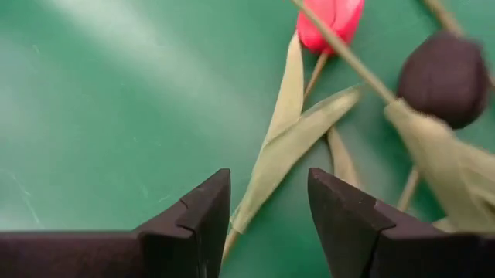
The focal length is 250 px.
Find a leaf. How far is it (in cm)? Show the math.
Position in the image: (284, 150)
Edge pixels: (236, 209), (337, 92)
Span in the image = sqrt((337 - 236)**2 + (209 - 92)**2) = 155 px
Real span ~ 8.3 cm
Distance = focal length * real span / span in the image = 250 * 8.3 / 155 = 13.4 cm
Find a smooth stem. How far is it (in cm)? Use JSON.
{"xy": [332, 38], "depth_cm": 12.7}
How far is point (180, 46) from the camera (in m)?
0.182
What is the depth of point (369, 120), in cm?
13.5
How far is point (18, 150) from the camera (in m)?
0.194
